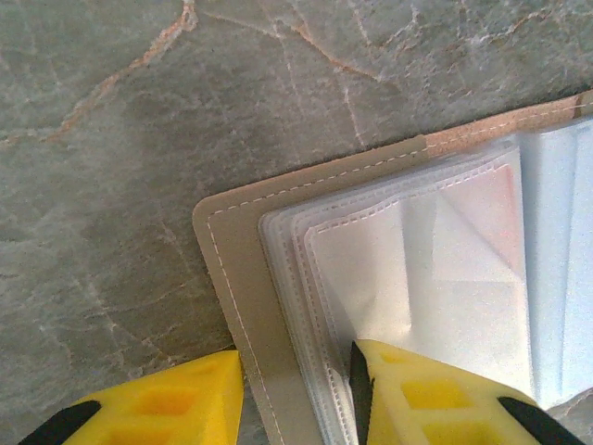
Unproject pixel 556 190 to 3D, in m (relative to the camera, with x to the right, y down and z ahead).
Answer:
(0.069, -0.009, 0.095)

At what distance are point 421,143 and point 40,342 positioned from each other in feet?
0.341

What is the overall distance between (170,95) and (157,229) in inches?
1.16

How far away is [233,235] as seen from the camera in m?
0.088

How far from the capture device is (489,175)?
8.8cm

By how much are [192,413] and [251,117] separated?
60mm

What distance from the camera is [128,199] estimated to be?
0.262 feet

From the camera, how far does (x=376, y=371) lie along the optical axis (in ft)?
0.240

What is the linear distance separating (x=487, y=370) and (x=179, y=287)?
0.092m

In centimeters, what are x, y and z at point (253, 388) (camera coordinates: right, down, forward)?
(-1.1, 4.7, 10.2)

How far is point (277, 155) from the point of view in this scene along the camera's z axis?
3.33 inches

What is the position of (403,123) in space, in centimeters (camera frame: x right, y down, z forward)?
(2.7, -2.5, 8.9)

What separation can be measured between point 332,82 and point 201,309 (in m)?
0.063

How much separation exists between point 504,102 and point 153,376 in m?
0.107

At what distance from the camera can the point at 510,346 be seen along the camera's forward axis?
108mm

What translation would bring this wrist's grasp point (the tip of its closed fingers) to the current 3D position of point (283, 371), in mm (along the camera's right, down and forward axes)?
(-4, 7, 9)

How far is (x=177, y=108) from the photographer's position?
7.7 cm

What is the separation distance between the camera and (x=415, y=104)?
89 millimetres

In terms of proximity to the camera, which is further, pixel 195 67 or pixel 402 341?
pixel 402 341

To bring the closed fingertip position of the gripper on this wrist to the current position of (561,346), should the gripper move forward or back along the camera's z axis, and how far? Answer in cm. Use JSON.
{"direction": "forward", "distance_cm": 2.2}

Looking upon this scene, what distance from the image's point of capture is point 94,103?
7.3 centimetres

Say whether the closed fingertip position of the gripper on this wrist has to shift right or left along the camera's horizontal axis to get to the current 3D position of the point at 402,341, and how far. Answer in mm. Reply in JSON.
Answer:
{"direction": "right", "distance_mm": 28}

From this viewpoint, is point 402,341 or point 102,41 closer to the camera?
point 102,41

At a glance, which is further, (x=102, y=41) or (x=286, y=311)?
(x=286, y=311)

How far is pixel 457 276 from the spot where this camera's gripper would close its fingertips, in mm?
47
